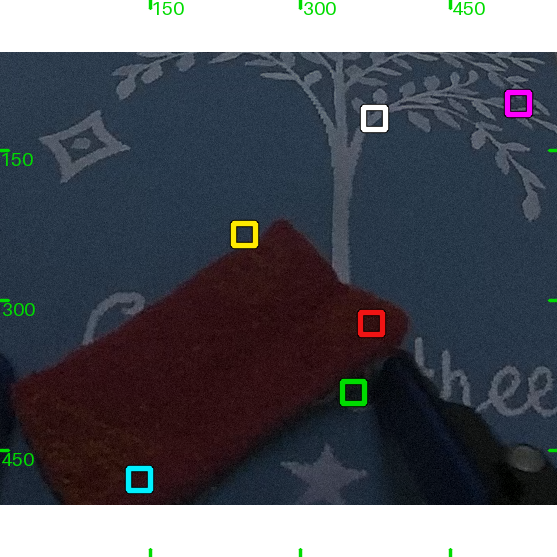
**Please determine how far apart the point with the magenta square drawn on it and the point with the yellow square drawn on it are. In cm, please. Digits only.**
14.2

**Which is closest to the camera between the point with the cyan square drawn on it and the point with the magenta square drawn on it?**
point with the cyan square drawn on it

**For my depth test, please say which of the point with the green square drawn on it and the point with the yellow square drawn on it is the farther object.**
point with the yellow square drawn on it

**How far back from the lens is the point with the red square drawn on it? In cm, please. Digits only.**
11.1

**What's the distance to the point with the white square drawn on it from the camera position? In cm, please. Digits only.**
17.3

